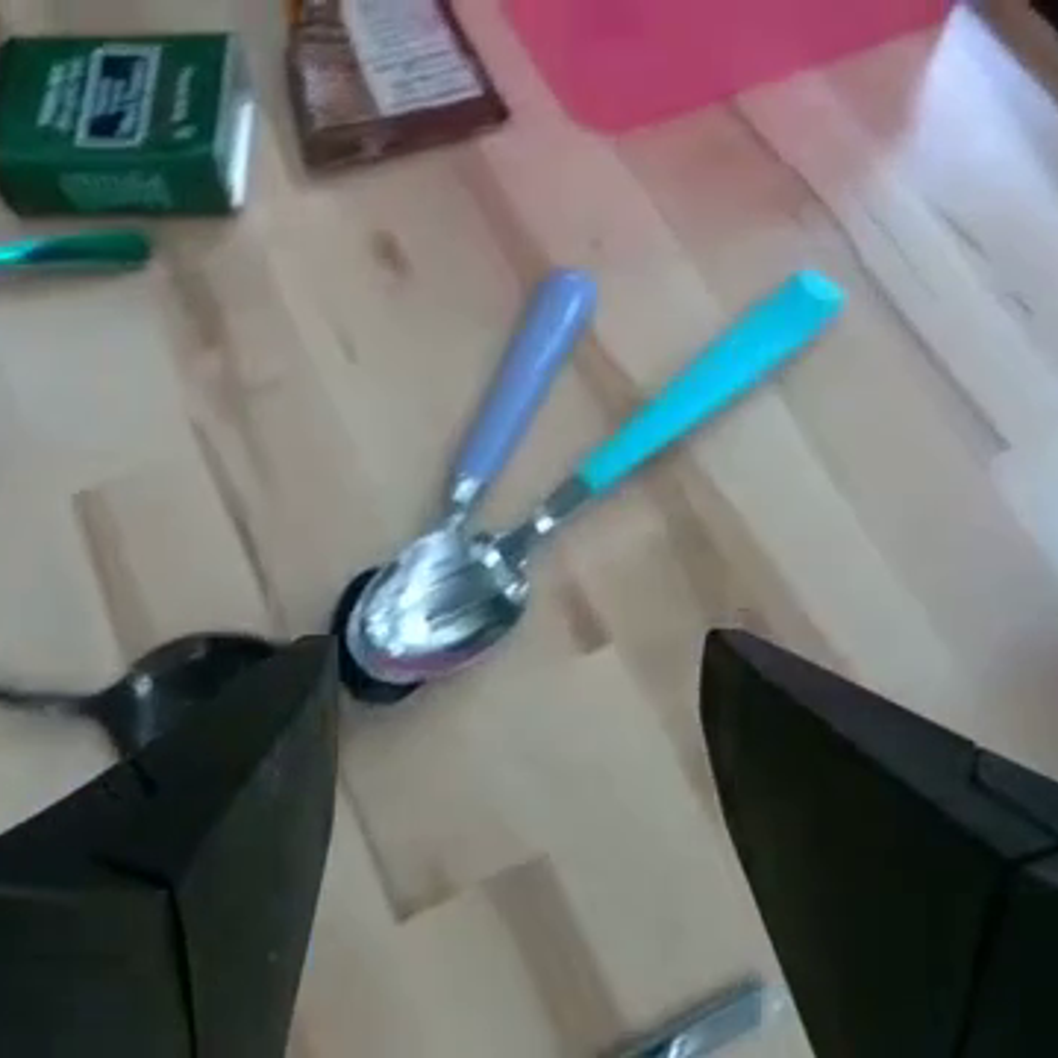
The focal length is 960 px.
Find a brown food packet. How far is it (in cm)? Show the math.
Pixel: (392, 89)
Endpoints: (293, 88), (473, 58)
Span in pixels = sqrt((473 - 293)**2 + (88 - 58)**2) = 182 px
True span ~ 7.0 cm
Depth = focal length * true span / span in pixels = 960 * 7.0 / 182 = 36.9 cm
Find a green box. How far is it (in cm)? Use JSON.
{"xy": [119, 113], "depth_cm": 32.1}
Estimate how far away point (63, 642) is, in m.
0.283
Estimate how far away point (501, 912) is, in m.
0.255
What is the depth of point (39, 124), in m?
0.318
